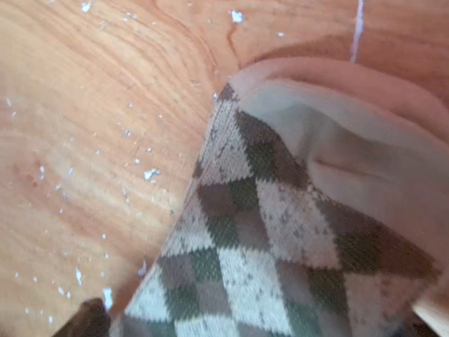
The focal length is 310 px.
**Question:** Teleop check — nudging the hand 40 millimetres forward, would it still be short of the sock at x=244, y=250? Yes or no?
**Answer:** no

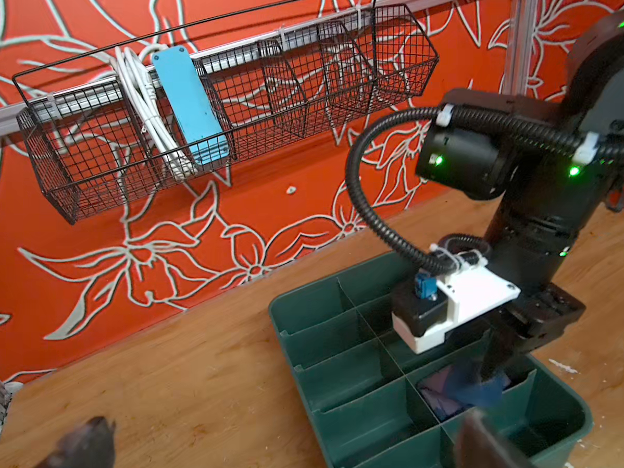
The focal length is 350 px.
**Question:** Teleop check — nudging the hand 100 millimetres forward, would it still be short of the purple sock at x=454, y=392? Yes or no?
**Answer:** yes

